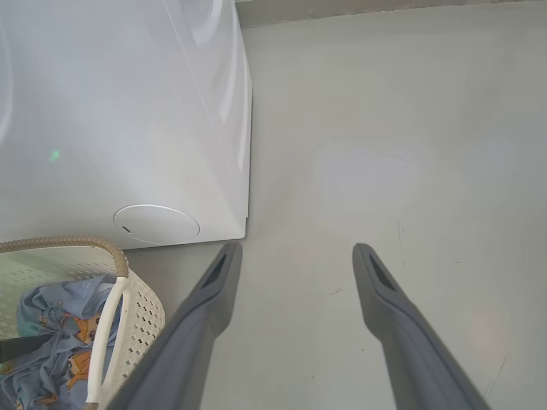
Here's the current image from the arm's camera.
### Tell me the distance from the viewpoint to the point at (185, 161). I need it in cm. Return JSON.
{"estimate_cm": 28.3}

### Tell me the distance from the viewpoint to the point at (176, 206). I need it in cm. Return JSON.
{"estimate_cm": 34.9}

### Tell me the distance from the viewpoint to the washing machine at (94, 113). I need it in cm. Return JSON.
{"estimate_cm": 23.5}

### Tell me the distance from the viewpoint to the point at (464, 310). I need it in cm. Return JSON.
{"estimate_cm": 34.0}

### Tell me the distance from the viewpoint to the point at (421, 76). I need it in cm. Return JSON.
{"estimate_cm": 61.3}

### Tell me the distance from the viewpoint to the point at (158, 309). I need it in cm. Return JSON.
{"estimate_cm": 35.2}

